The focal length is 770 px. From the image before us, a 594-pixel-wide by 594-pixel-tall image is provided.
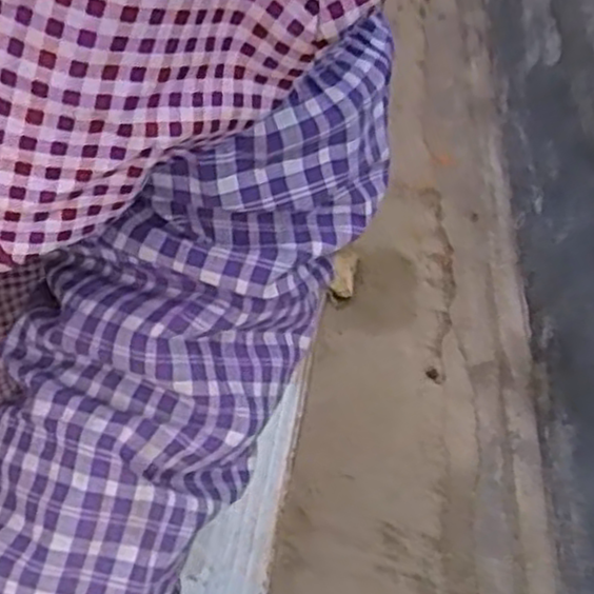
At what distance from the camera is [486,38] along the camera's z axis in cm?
192.9

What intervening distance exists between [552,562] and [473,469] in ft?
0.672

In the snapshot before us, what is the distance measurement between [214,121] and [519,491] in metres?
1.302

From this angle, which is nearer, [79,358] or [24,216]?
[24,216]

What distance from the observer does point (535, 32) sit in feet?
5.736

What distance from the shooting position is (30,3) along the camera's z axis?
0.595 feet

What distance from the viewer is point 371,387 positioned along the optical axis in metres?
1.493

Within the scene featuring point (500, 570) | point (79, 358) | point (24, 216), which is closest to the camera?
point (24, 216)

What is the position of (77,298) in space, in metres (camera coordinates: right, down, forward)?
(-0.090, 0.000, 0.321)

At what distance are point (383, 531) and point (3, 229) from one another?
4.037 ft

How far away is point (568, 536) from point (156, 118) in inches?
50.72

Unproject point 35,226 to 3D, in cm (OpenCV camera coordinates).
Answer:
(-7.4, -2.0, 22.1)

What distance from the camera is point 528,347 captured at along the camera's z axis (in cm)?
153.1

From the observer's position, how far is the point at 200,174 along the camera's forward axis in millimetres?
270

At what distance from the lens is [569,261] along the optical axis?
1.444 m

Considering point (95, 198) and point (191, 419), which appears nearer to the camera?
point (95, 198)

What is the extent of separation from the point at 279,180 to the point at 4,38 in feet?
0.380

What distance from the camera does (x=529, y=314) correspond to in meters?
1.537

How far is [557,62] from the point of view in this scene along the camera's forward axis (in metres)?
1.645

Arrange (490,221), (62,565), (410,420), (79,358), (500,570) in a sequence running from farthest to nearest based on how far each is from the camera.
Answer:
1. (490,221)
2. (410,420)
3. (500,570)
4. (79,358)
5. (62,565)

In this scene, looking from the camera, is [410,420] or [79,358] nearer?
[79,358]

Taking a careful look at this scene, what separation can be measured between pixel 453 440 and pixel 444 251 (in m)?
0.429

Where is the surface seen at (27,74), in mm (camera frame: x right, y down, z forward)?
(-67, -55, 190)
